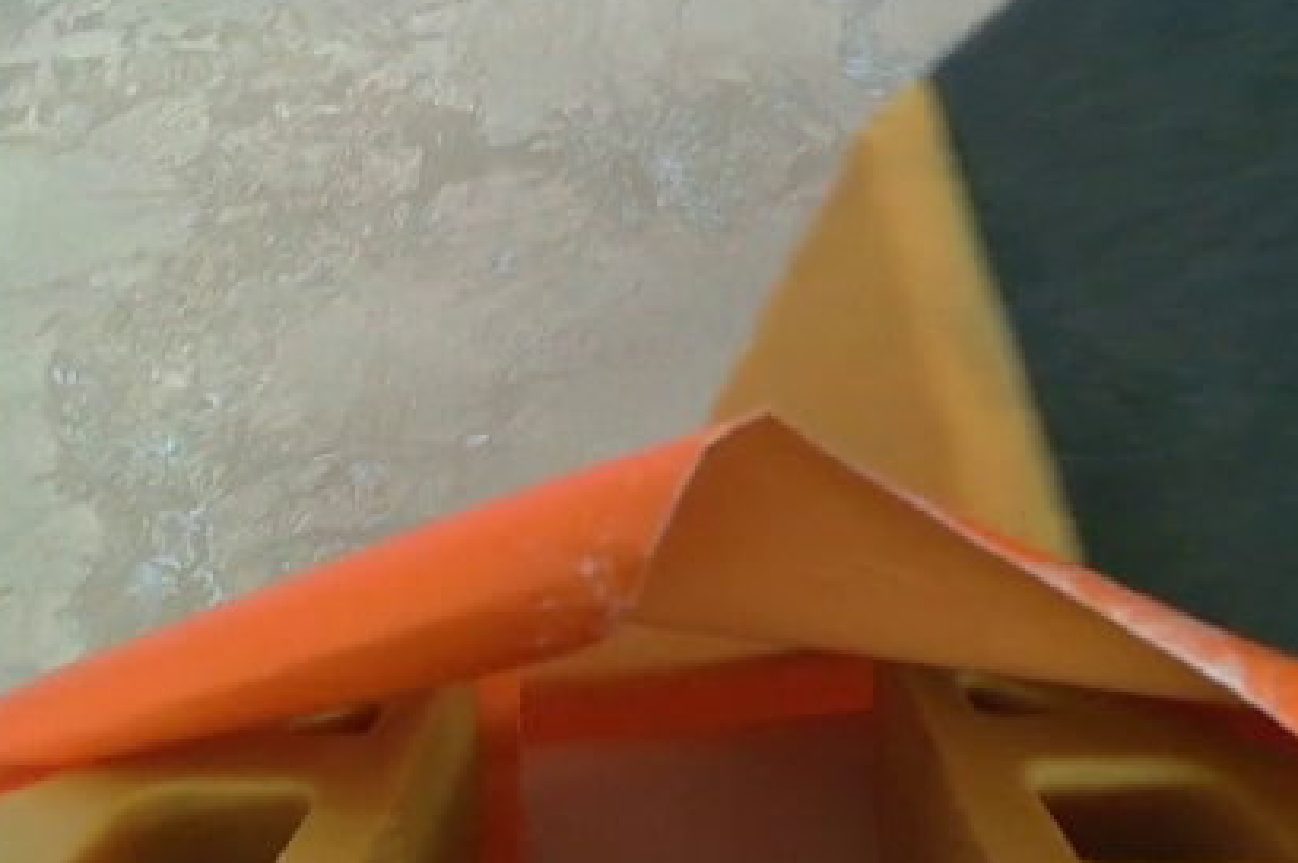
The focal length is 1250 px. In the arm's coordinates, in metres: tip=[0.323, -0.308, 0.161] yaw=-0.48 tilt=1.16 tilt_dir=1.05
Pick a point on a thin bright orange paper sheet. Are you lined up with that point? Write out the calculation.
Thin bright orange paper sheet: pixel (715, 540)
Where the gripper would land if it went straight down: (684, 717)
Error right in the image ≈ -0.001 m
Error up in the image ≈ -0.002 m
Image right, in the arm's axes = (cos(yaw), sin(yaw)) = (cos(-0.48), sin(-0.48)) = (0.887, -0.462)
Image up, in the arm's axes = (-sin(yaw), cos(yaw)) = (0.462, 0.887)
Move = error right · image right + error up · image up = -0.001 · (0.887, -0.462) + (-0.002) · (0.462, 0.887) = (-0.002, -0.001) m
Target = tip + move = (0.323, -0.308) + (-0.002, -0.001) = (0.321, -0.309) m
Length of the move = √((-0.002)² + (-0.001)²) = 0.002 m
Lined up (within 0.02 m)? 0.002 < 0.02, so yes
